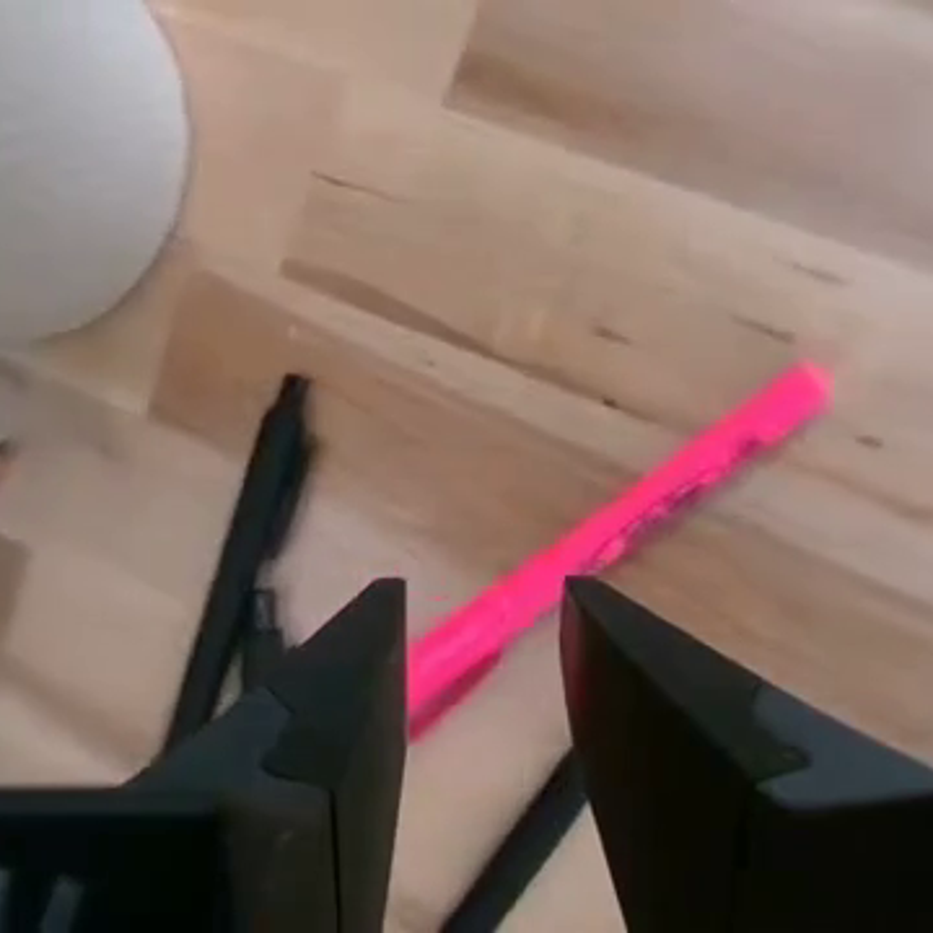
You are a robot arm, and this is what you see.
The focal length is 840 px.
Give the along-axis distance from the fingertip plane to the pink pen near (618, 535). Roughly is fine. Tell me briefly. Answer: 64 mm.
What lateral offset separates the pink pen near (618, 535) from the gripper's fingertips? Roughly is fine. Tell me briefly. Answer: 32 mm to the right, roughly.
